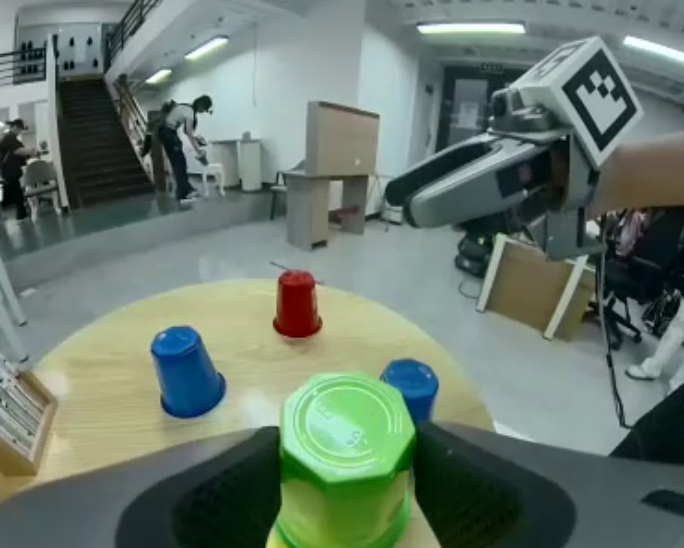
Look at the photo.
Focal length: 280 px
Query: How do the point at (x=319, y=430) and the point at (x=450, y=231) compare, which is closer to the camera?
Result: point at (x=319, y=430)
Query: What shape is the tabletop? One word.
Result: Round
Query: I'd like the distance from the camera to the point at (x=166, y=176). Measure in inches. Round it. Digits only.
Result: 132
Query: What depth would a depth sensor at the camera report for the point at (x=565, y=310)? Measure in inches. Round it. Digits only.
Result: 58
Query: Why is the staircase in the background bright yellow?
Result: The staircase isn't bright yellow; it's dark.
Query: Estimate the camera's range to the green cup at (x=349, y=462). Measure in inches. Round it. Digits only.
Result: 3
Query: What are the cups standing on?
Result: A light wooden table
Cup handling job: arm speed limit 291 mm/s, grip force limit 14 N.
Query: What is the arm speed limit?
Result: The arm speed limit is 291 mm/s.
